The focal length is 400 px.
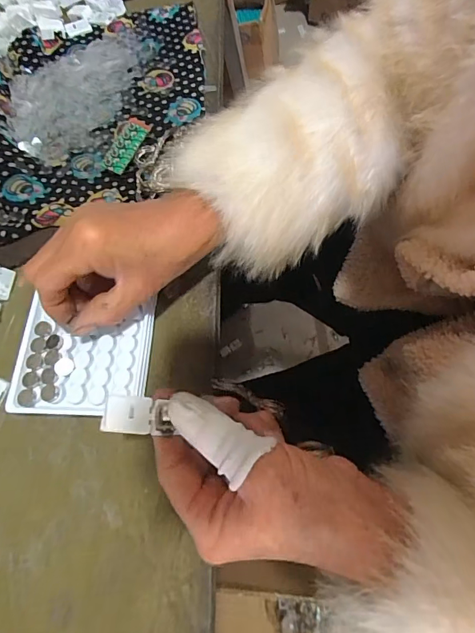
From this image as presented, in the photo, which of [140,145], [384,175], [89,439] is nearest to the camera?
[384,175]

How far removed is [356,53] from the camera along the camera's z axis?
0.25 metres

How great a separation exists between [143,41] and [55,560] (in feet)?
1.49

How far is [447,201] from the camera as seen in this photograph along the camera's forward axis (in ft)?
0.80

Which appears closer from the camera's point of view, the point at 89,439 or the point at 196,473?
the point at 196,473

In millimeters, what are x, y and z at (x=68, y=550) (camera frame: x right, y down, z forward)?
(-105, 139, 296)

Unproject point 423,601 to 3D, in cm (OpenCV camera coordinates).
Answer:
(8.4, 12.0, 20.4)

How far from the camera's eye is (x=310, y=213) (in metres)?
0.28

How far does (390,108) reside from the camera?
0.25 metres

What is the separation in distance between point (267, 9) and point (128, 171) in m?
0.83

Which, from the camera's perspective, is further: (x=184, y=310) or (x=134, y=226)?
(x=184, y=310)

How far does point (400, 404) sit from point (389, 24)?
0.32 m

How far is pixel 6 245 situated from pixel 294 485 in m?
0.29

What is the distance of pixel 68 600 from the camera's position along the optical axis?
0.29 metres

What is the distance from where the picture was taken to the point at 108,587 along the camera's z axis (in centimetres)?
28.7

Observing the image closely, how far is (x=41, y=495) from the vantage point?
0.31 meters

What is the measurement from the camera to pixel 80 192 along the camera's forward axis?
13.87 inches

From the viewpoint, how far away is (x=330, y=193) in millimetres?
269

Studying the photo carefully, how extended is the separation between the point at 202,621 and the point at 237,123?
30.4 cm

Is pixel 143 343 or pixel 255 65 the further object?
pixel 255 65

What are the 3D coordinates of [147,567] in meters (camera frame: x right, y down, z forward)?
(-0.053, 0.144, 0.285)

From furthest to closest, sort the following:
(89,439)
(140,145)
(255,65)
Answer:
(255,65) → (140,145) → (89,439)

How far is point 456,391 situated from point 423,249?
3.89 inches
